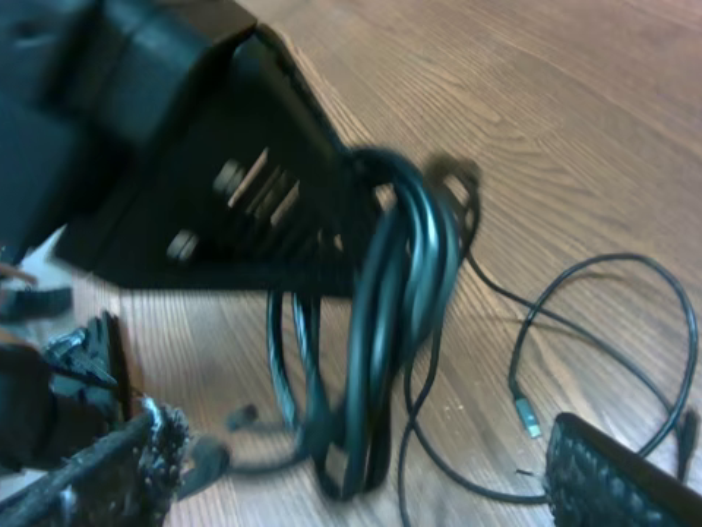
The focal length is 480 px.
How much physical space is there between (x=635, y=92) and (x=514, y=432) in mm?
358

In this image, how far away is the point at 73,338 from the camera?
21.31 inches

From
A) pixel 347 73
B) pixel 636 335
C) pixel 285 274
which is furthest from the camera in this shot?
pixel 347 73

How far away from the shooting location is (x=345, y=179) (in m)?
0.11

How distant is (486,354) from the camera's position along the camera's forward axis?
382mm

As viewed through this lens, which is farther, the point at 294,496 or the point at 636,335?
the point at 294,496

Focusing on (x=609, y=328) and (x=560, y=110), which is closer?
(x=609, y=328)

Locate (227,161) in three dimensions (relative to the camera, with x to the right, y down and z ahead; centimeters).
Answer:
(-2.5, -2.1, 9.9)

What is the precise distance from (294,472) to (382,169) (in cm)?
34.5

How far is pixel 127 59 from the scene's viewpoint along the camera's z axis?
6.7 centimetres

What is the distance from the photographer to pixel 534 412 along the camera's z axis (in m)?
0.35

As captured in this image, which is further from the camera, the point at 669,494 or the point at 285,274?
the point at 285,274

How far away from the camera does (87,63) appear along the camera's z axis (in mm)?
67

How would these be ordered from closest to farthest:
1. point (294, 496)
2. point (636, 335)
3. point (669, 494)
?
point (669, 494)
point (636, 335)
point (294, 496)

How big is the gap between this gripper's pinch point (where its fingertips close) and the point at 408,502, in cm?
29.3

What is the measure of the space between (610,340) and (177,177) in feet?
1.16

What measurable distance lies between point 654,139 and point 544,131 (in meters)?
0.10

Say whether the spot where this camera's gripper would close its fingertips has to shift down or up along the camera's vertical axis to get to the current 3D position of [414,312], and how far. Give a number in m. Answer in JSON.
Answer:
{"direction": "up", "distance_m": 0.023}

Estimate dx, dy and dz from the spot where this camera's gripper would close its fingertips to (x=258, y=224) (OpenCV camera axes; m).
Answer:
(-0.026, -0.043, 0.017)

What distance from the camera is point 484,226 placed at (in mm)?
445

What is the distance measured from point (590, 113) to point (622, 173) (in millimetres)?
85

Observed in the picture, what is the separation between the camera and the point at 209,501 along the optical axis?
408mm

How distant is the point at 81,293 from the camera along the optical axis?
619 millimetres

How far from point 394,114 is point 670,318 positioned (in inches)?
14.53

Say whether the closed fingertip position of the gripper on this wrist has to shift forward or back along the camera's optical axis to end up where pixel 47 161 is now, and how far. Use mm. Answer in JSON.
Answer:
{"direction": "back", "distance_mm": 21}

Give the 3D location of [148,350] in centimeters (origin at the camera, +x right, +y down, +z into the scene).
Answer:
(-21.9, 9.4, 52.3)

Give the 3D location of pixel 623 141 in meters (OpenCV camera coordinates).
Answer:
(0.259, -0.116, 0.436)
